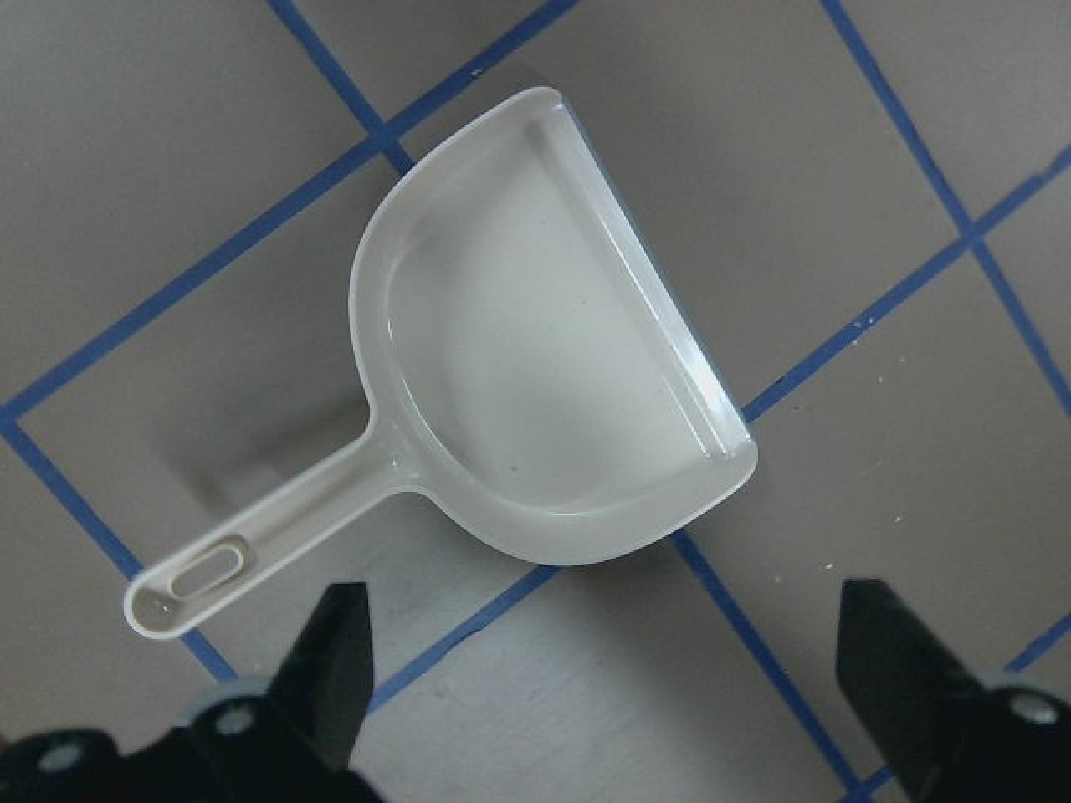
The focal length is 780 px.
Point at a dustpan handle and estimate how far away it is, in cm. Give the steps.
Pixel: (154, 594)
Opposite edges: (250, 508), (285, 565)
Size in pixels = sqrt((285 - 250)**2 + (565 - 508)**2) = 67 px
Actual size ~ 3.0 cm
Depth = focal length * actual size / size in pixels = 780 * 3.0 / 67 = 34.9 cm
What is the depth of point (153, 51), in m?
0.383
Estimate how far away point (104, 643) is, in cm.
40.8
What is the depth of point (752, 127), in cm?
43.1
